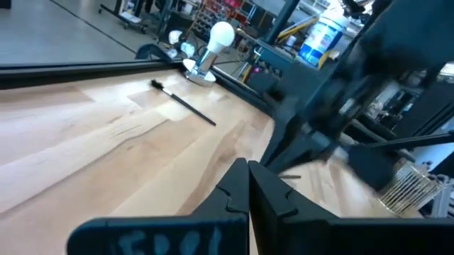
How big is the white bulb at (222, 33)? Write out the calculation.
Real size ≈ 7.2 cm
Opposite edges: (216, 52), (226, 22)
Size in the image = √((226 - 216)² + (52 - 22)²) = 32 px
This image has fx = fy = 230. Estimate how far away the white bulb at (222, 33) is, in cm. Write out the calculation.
Distance from the camera = focal length · real size / size in the image = 230 · 7.2 / 32 = 51.8 cm
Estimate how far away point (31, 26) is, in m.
2.229
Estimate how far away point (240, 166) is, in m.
0.097
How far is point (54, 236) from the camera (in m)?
0.156
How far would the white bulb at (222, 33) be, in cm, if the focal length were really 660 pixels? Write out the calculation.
Distance from the camera = focal length · real size / size in the image = 660 · 7.2 / 32 = 148.5 cm
